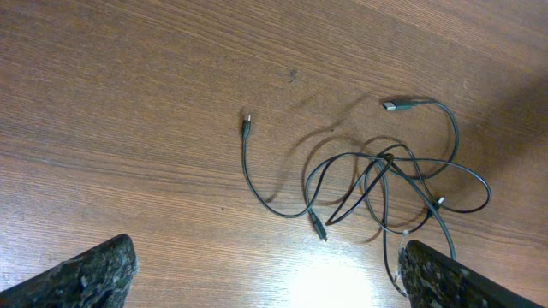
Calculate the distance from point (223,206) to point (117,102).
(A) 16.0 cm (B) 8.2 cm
(A) 16.0 cm
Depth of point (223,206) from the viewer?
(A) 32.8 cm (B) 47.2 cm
(A) 32.8 cm
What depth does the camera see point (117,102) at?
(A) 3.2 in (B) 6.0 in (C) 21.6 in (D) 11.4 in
(D) 11.4 in
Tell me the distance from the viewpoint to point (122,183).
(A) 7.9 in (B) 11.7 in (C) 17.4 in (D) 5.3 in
(B) 11.7 in
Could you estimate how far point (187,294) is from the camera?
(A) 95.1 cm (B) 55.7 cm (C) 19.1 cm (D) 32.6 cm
(D) 32.6 cm
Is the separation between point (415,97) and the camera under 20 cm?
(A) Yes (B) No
(B) No
